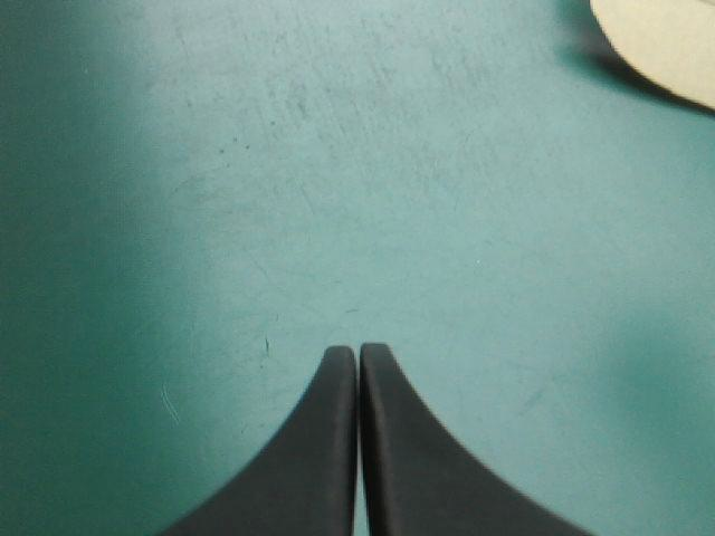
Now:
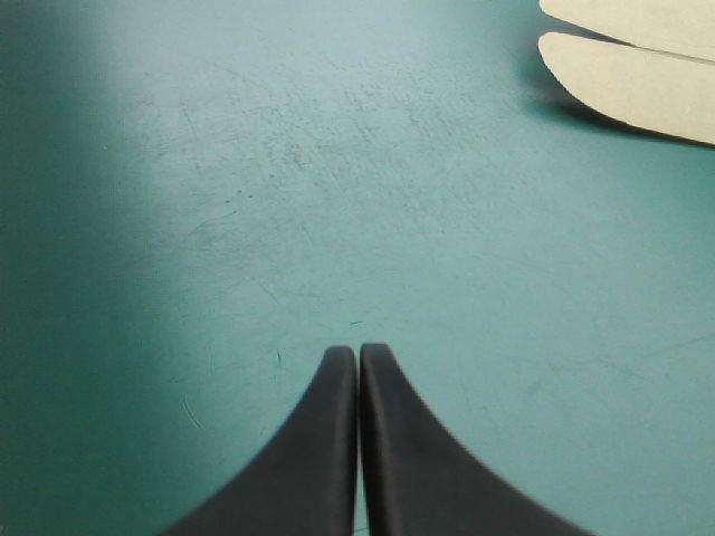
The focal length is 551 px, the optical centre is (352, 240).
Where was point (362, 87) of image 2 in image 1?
[382, 16]
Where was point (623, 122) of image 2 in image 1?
[667, 88]
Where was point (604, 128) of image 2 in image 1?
[645, 93]
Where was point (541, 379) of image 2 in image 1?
[541, 390]
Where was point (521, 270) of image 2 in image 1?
[534, 262]
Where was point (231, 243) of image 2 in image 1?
[223, 205]
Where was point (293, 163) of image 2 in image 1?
[297, 109]
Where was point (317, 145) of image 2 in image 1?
[326, 88]
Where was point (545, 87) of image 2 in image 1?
[586, 35]
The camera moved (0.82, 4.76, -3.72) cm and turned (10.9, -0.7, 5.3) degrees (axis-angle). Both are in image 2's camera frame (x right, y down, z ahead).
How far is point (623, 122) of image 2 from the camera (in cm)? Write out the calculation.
Match in image 1: (667, 88)
Lens distortion: small
Without the rotation = (667, 88) rotated by (-10.9, 0.7, -5.3) degrees = (654, 168)
Shift in y = 168 - 122 = 46 px
Pixels from centre = 168 - 240 = -72 px
Depth = (focal length · move down - pixels from centre · move ahead) / shift = (551 · 4.76 - (-72) · (-3.72)) / 46 = (2622.76 - 267.84) / 46 = 2354.92 / 46 = 51.2 cm
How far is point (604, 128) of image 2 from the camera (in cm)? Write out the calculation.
Match in image 1: (645, 93)
Lens distortion: small
Without the rotation = (645, 93) rotated by (-10.9, 0.7, -5.3) degrees = (633, 175)
Shift in y = 175 - 128 = 47 px
Pixels from centre = 175 - 240 = -65 px
Depth = (focal length · move down - pixels from centre · move ahead) / shift = (551 · 4.76 - (-65) · (-3.72)) / 47 = (2622.76 - 241.8) / 47 = 2380.96 / 47 = 50.7 cm
